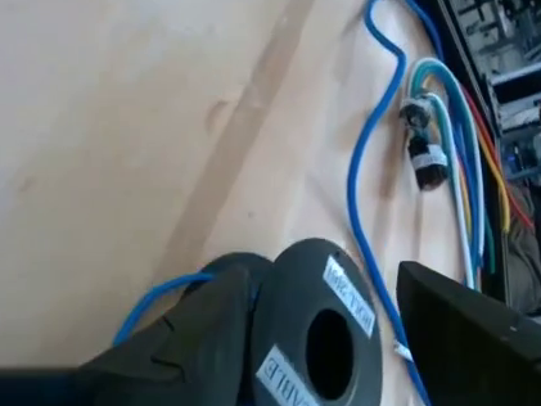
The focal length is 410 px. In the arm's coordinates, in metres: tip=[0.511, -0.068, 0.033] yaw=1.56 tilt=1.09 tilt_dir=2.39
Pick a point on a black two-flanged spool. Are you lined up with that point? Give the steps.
Black two-flanged spool: pixel (316, 342)
Spot straight below the gripper: (315, 280)
Error right in the picture ≈ 0.007 m
Error up in the picture ≈ -0.016 m
Picture right, in the arm's axes = (cos(yaw), sin(yaw)) = (cos(1.56), sin(1.56)) = (0.011, 1.000)
Picture up, in the arm's axes = (-sin(yaw), cos(yaw)) = (-1.000, 0.011)
Move = error right × picture right + error up × picture up = 0.007 × (0.011, 1.000) + (-0.016) × (-1.000, 0.011) = (0.016, 0.007) m
Target = tip + move = (0.511, -0.068) + (0.016, 0.007) = (0.527, -0.061) m
Distance to move = √(0.016² + 0.007²) = 0.017 m
Lined up (within 0.02 m)? 0.017 < 0.02, so yes
